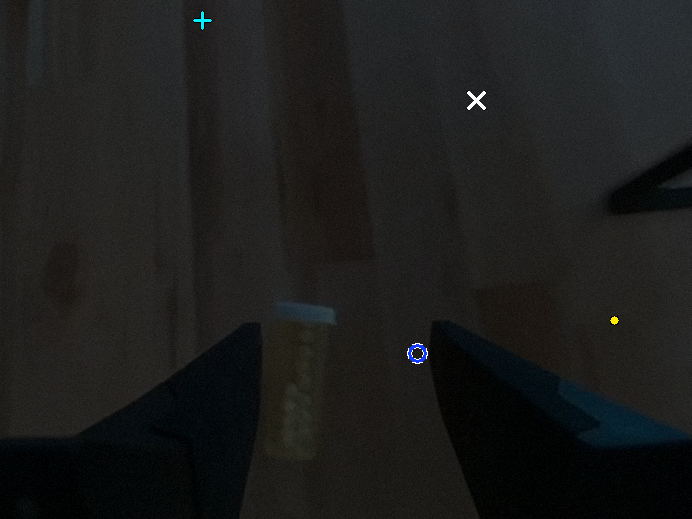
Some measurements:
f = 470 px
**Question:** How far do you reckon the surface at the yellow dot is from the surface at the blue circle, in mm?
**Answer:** 93 mm

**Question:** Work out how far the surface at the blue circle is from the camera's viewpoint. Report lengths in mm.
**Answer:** 218 mm

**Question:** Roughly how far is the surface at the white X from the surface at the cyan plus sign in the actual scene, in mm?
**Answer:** 154 mm

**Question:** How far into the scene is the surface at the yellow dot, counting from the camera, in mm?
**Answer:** 226 mm

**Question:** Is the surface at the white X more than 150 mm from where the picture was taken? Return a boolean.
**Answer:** true

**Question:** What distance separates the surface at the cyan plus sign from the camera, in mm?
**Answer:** 251 mm

